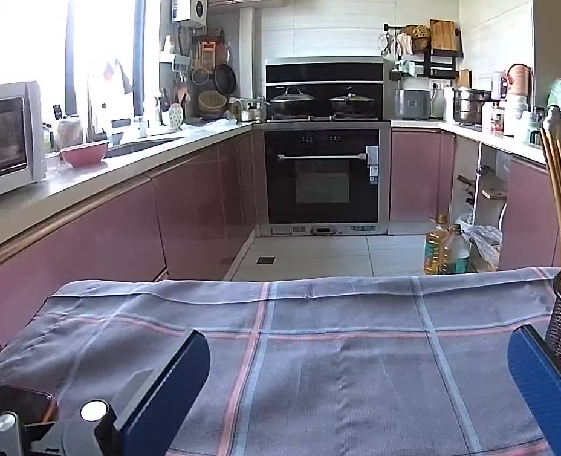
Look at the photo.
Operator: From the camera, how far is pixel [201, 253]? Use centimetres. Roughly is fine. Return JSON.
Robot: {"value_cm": 160}
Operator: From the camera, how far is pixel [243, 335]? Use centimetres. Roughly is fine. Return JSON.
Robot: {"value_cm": 36}
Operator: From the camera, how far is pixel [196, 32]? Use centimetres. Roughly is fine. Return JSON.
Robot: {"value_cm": 256}
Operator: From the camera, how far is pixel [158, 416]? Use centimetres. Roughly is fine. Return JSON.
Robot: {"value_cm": 9}
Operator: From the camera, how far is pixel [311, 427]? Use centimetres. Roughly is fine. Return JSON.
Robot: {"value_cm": 24}
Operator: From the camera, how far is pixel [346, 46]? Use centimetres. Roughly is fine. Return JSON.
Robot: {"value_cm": 265}
